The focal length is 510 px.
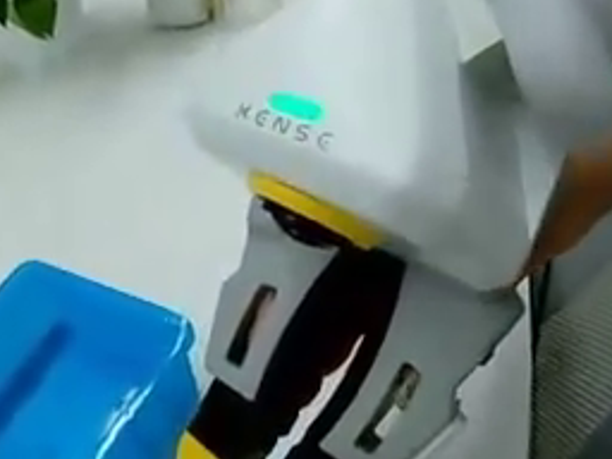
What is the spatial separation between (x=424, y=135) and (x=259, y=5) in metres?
0.628

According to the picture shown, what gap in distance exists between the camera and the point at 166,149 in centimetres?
42.9

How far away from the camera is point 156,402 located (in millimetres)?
214

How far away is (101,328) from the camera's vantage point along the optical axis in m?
0.265

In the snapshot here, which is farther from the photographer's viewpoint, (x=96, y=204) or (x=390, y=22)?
(x=96, y=204)

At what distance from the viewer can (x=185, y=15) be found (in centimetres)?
63.3

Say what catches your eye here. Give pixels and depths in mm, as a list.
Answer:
- green light (295, 108): 74 mm

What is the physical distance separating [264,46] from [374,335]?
0.086m

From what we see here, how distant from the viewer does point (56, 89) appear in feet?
1.768

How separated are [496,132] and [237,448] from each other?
118mm

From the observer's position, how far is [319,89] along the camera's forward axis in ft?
0.240

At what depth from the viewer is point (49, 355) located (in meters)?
0.268

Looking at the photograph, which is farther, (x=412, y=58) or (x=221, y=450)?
(x=221, y=450)

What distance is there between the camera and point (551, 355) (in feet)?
0.890

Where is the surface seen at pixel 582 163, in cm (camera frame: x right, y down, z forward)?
(7.9, -1.8, 12.6)

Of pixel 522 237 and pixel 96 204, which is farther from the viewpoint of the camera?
pixel 96 204

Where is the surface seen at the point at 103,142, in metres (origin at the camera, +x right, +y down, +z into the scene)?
(-0.190, -0.083, 0.444)

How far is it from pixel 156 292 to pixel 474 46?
277 mm
